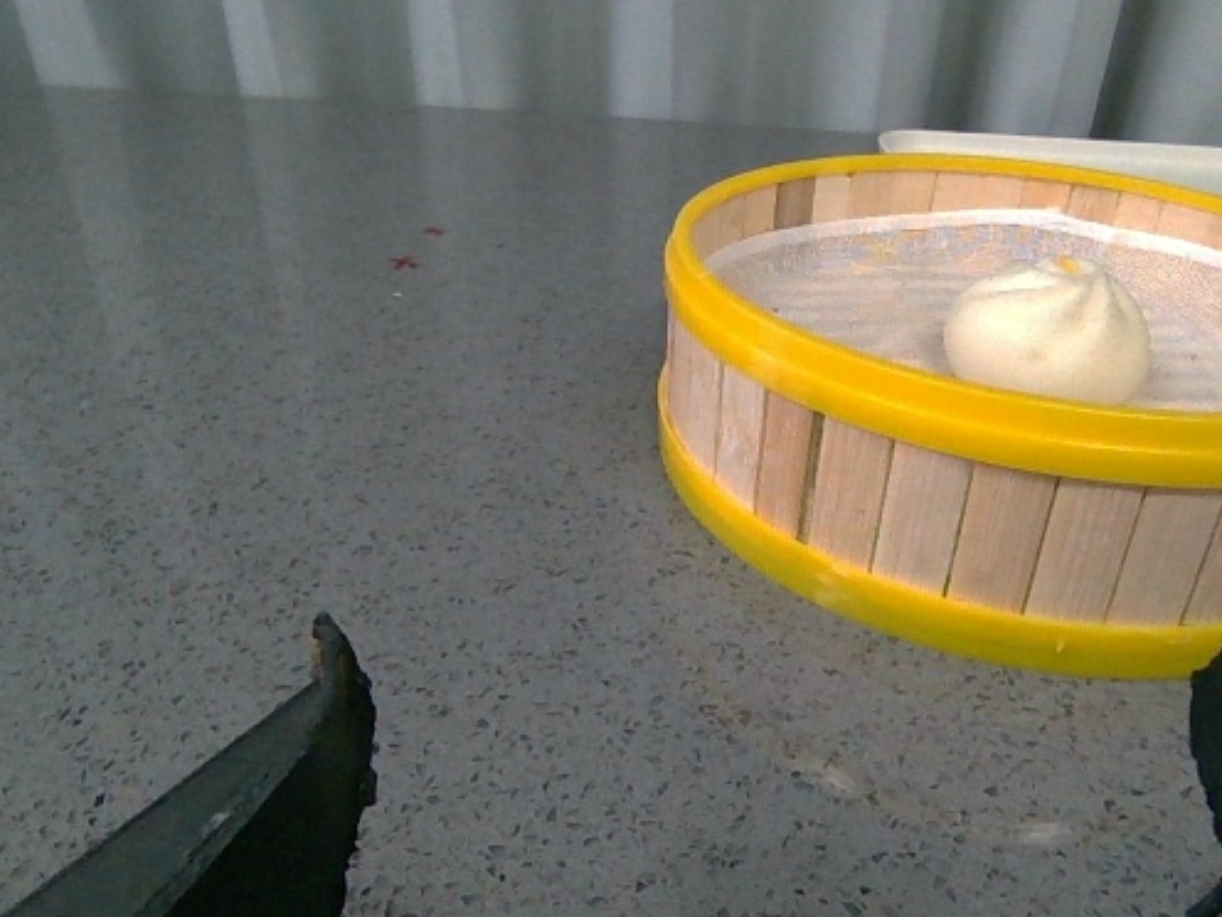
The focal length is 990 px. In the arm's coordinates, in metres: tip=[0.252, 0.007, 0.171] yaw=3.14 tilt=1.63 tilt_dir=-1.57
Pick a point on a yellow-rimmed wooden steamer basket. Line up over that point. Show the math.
Yellow-rimmed wooden steamer basket: pixel (1055, 528)
Where the gripper would land: below the picture
Gap right in the picture ≈ 0.071 m
Gap up in the picture ≈ 0.102 m
Picture right, in the arm's axes = (cos(yaw), sin(yaw)) = (cos(3.14), sin(3.14)) = (-1.000, 0.002)
Picture up, in the arm's axes = (-sin(yaw), cos(yaw)) = (-0.002, -1.000)
Move = gap right · picture right + gap up · picture up = 0.071 · (-1.000, 0.002) + 0.102 · (-0.002, -1.000) = (-0.071, -0.102) m
Goal = tip + move = (0.252, 0.007) + (-0.071, -0.102) = (0.181, -0.095) m
Distance to move = √((-0.071)² + (-0.102)²) = 0.124 m
Lined up before the move (within 0.02 m)? 0.124 ≥ 0.02, so no
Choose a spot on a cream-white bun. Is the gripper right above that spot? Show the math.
Cream-white bun: pixel (1050, 331)
Where the gripper would land: below the picture
Gap right in the picture ≈ 0.091 m
Gap up in the picture ≈ 0.174 m
Picture right, in the arm's axes = (cos(yaw), sin(yaw)) = (cos(3.14), sin(3.14)) = (-1.000, 0.002)
Picture up, in the arm's axes = (-sin(yaw), cos(yaw)) = (-0.002, -1.000)
Move = gap right · picture right + gap up · picture up = 0.091 · (-1.000, 0.002) + 0.174 · (-0.002, -1.000) = (-0.091, -0.174) m
Goal = tip + move = (0.252, 0.007) + (-0.091, -0.174) = (0.161, -0.167) m
Distance to move = √((-0.091)² + (-0.174)²) = 0.196 m
Lined up (within 0.02 m)? 0.196 ≥ 0.02, so no
